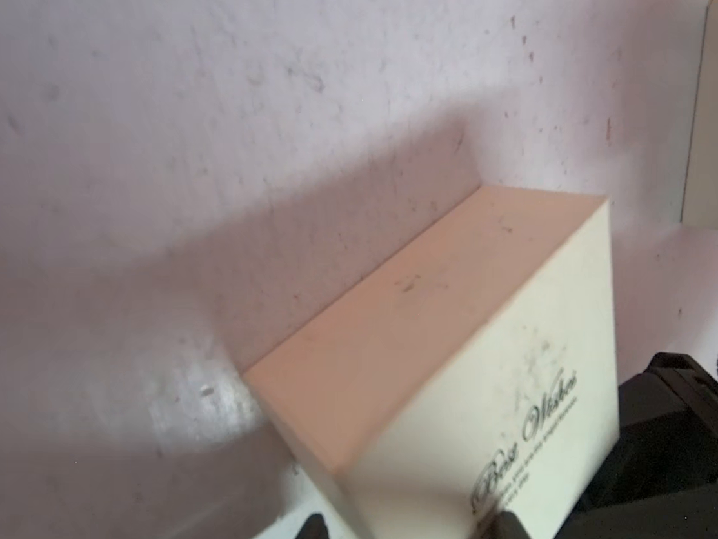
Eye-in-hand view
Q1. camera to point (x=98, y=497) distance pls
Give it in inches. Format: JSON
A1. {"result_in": 3.1}

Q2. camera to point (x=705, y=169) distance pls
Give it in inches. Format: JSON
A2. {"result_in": 7.6}

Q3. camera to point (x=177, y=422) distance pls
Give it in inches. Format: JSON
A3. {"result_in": 3.3}

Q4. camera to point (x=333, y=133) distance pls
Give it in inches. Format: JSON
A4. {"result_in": 3.5}

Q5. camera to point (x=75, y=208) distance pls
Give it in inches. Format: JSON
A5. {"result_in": 2.7}

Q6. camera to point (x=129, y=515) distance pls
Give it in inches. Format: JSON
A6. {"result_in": 3.2}

